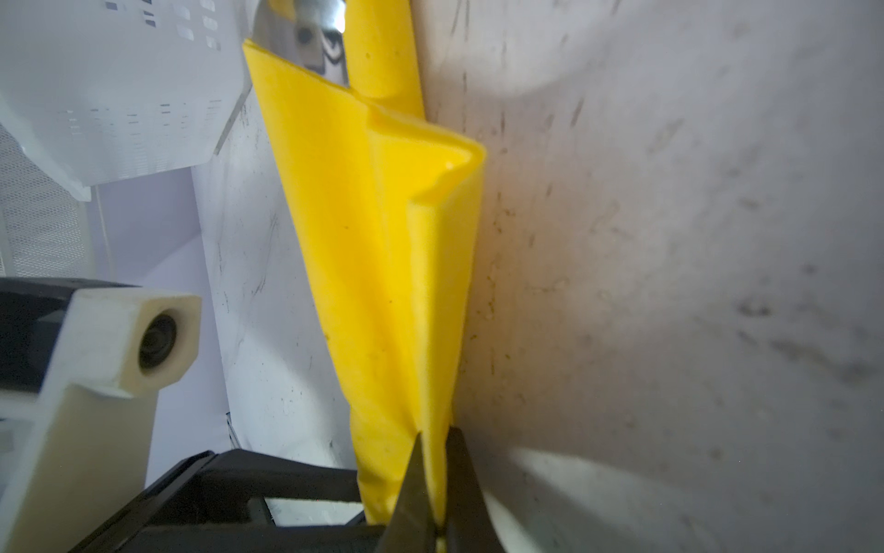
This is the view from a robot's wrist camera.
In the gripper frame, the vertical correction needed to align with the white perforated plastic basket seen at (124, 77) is 9.8 cm up.
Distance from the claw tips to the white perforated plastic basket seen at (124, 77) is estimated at 22.9 cm.
